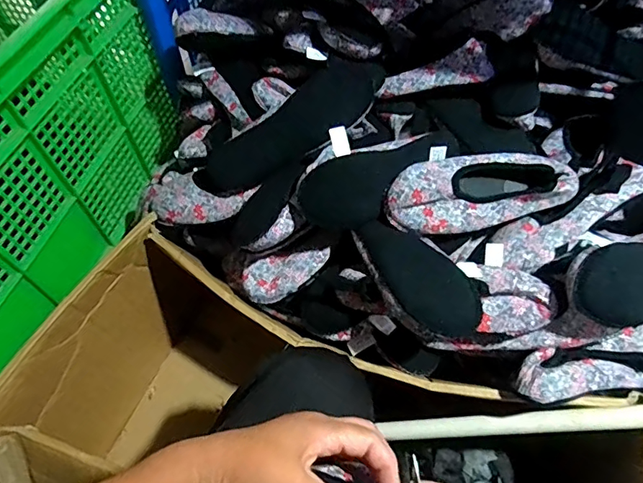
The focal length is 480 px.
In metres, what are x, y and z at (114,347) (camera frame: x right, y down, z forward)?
(-0.326, 0.168, 0.765)

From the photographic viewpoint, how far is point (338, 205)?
0.697 m

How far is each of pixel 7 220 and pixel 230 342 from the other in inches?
17.03

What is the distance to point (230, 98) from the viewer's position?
0.778m

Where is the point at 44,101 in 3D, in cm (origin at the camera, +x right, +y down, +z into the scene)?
(-37.8, -19.1, 66.1)

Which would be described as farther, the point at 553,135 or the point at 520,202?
the point at 553,135

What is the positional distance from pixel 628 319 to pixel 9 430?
0.731m

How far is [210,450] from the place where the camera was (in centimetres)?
34.3

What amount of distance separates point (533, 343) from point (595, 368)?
3.05 inches

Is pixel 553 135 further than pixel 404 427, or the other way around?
pixel 553 135

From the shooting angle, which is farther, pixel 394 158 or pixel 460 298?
pixel 394 158

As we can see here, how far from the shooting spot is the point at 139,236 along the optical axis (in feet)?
2.333

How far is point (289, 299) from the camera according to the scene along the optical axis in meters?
0.726

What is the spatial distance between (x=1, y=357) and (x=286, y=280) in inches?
16.15

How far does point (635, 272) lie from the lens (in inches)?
22.47

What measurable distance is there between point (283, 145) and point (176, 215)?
0.634ft

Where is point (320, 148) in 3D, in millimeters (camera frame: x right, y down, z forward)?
(-2, -133, 693)

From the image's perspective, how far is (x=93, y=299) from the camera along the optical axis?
685 mm

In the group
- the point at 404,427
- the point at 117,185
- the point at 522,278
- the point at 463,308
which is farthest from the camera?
the point at 117,185

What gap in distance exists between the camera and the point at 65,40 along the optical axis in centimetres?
66.7

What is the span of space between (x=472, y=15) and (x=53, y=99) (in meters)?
0.642

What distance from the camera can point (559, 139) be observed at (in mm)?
745

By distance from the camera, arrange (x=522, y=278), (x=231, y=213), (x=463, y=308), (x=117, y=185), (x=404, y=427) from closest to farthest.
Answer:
(x=463, y=308) → (x=522, y=278) → (x=404, y=427) → (x=231, y=213) → (x=117, y=185)
